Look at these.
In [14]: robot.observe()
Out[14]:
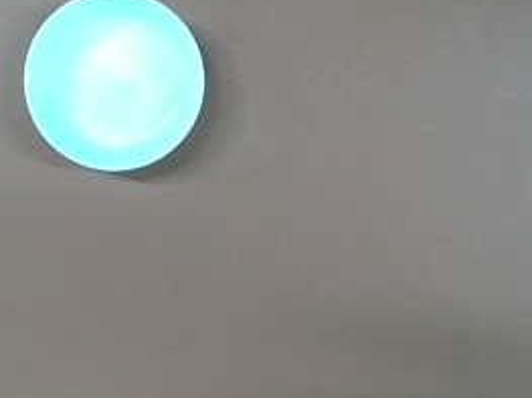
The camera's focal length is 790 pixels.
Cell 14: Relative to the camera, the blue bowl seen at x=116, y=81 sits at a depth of 0.548 meters.
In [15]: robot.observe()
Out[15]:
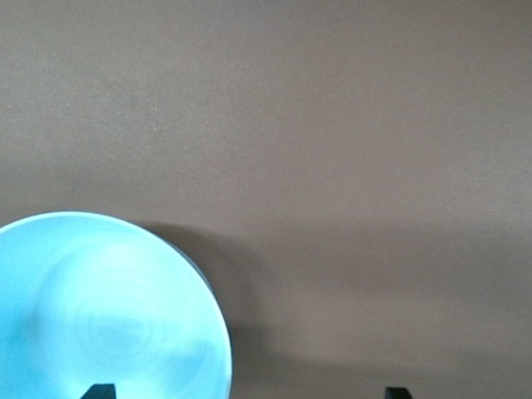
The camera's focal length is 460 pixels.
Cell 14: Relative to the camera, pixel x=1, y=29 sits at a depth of 0.547 meters.
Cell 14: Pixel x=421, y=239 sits 0.584 meters from the camera.
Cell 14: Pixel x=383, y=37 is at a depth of 0.569 meters.
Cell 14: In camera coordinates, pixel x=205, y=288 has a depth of 0.574 meters.
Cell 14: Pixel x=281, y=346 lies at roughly 0.582 meters from the camera.
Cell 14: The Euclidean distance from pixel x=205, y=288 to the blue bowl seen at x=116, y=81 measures 0.163 meters.
